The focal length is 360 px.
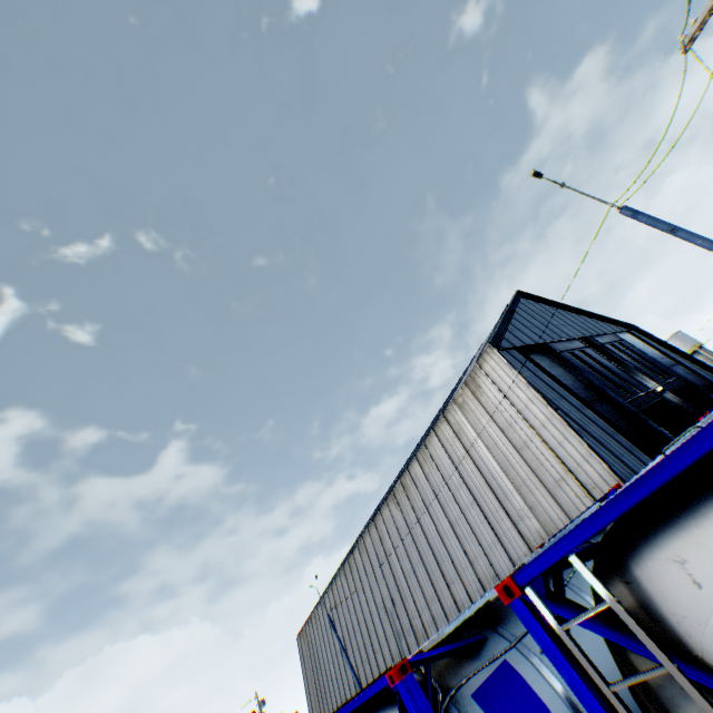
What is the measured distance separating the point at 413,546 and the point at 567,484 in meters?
13.3

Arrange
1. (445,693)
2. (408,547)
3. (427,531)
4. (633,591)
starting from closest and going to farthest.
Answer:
1. (633,591)
2. (445,693)
3. (427,531)
4. (408,547)

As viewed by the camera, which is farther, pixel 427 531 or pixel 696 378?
pixel 696 378

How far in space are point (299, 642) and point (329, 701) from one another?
33.3 ft

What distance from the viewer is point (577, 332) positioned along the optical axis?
27.4 m

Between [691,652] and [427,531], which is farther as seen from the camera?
[427,531]

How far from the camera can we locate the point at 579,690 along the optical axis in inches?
93.7

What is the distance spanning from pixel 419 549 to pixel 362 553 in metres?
9.10

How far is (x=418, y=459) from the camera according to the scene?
25.0 metres

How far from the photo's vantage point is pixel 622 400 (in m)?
19.7

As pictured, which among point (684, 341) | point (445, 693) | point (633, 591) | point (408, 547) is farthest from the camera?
point (684, 341)

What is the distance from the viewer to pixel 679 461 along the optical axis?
186cm

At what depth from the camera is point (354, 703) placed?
4.84 meters

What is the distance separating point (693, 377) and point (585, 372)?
14.5m

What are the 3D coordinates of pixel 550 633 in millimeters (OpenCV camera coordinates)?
(1388, 1976, 2545)

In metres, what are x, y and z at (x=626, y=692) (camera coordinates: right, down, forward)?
(3.54, 4.40, 4.67)

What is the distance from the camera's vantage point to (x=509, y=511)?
18016 mm

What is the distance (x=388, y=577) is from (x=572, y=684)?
29357mm

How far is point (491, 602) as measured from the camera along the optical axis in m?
5.78

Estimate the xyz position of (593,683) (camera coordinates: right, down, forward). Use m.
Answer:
(1.58, 2.18, 2.37)

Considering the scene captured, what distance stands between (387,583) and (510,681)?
88.7 feet

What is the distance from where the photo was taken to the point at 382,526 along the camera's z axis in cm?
2877

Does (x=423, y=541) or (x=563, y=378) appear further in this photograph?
(x=423, y=541)
